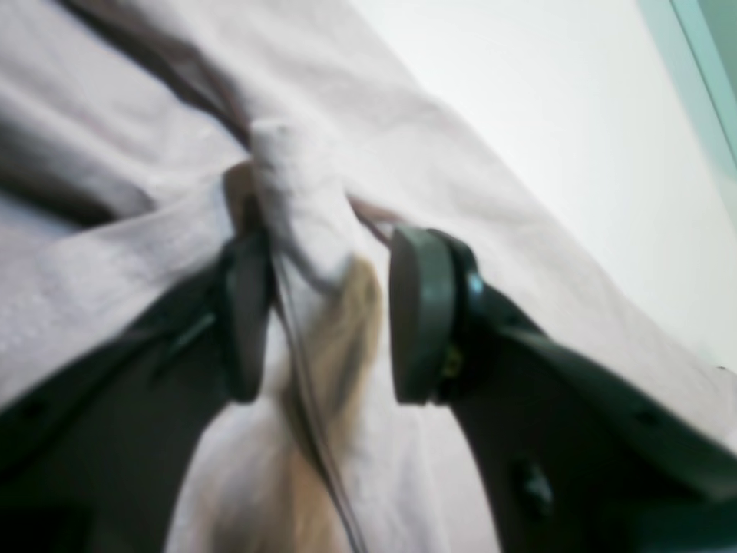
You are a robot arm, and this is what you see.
Which is further off, the spot at pixel x=224, y=66 or the spot at pixel x=694, y=519?

the spot at pixel x=224, y=66

What's the depth of the spot at pixel x=486, y=124 in this frame? Spell it out.

nine inches

Depth reading at the spot at pixel x=562, y=142? Spell it out.

ten inches

